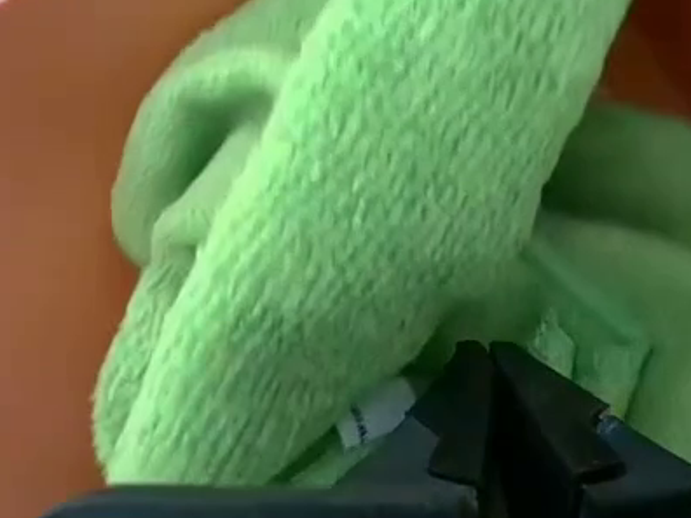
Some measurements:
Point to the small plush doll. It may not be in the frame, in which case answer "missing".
missing

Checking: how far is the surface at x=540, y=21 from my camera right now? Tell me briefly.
Estimated at 8.1 cm.

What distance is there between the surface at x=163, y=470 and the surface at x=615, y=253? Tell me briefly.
Just about 8.8 cm.

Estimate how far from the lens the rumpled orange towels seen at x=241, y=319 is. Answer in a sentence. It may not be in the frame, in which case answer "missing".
missing

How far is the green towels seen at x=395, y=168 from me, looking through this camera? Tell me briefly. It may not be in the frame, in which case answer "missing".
About 8.1 cm.

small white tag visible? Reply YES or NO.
YES

